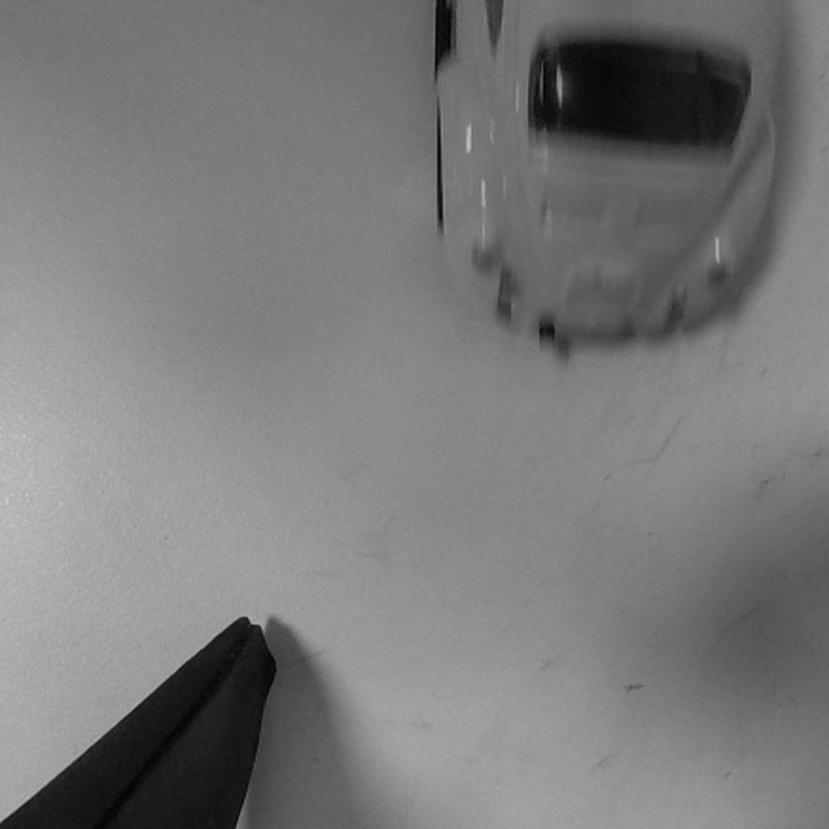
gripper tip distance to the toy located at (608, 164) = 2.3 inches
